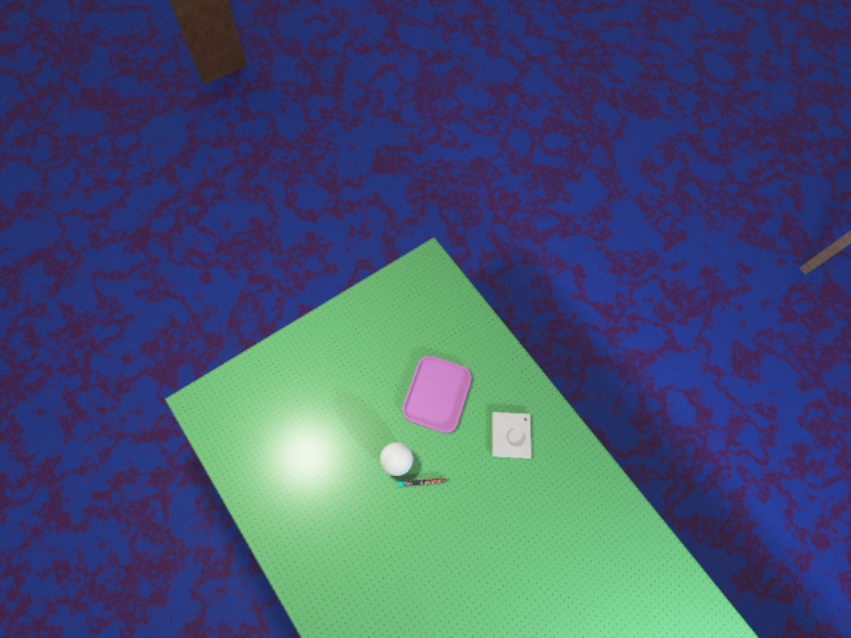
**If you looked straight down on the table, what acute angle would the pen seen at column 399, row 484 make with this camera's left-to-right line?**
5°

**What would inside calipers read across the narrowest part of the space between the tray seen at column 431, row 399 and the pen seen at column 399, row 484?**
3 in

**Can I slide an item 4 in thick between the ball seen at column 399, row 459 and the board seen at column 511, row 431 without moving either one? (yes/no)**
Yes

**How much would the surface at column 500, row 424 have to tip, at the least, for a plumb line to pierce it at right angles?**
1°

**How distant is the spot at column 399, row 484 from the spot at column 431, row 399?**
7 in

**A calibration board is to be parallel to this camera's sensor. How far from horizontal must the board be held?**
23°

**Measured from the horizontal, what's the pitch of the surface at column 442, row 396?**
0°

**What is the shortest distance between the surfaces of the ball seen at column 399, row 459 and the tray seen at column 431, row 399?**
2 in

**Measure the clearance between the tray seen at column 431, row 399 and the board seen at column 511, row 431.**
2 in

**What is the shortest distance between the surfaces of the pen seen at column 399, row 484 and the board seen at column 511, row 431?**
4 in

